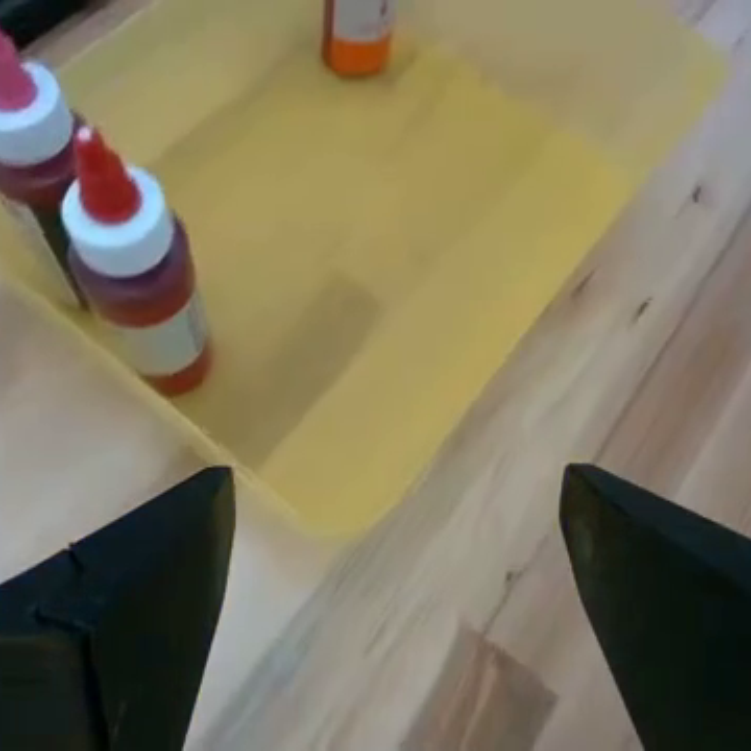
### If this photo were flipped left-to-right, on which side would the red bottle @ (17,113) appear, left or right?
right

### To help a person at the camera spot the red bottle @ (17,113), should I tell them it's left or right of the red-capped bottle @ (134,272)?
left

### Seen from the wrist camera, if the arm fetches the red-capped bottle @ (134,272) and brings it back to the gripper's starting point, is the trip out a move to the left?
yes

